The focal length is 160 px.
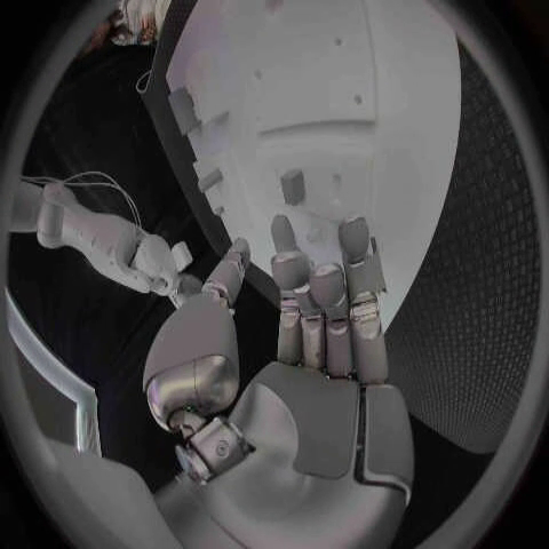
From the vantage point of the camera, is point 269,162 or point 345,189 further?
point 269,162

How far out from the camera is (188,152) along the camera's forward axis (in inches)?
11.46

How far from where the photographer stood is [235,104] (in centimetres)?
12.7

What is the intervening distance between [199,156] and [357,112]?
0.293m

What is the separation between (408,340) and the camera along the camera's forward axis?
149 mm

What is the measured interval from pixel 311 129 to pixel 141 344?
163.9 centimetres

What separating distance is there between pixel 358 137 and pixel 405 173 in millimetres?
36

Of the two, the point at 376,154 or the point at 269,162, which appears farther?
the point at 269,162

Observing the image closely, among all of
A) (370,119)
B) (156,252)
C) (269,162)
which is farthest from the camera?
(156,252)

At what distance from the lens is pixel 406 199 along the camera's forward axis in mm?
80

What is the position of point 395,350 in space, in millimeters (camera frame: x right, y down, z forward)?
(169, 86, 177)

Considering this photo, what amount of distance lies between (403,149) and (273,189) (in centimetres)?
13.0

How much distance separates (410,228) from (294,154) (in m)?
0.103

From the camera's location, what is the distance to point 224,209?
0.285 m

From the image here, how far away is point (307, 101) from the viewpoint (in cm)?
8.1

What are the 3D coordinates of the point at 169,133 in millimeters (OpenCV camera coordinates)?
(-291, -310, 300)

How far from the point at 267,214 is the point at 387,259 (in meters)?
0.154

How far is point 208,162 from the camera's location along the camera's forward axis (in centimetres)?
22.1

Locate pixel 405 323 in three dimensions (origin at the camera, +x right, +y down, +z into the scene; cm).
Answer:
(14.7, 4.4, 14.1)

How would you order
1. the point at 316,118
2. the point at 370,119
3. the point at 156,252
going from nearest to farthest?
1. the point at 370,119
2. the point at 316,118
3. the point at 156,252

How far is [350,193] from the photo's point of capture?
4.11 inches

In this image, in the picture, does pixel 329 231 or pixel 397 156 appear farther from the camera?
pixel 329 231

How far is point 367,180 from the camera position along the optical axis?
8.9 centimetres
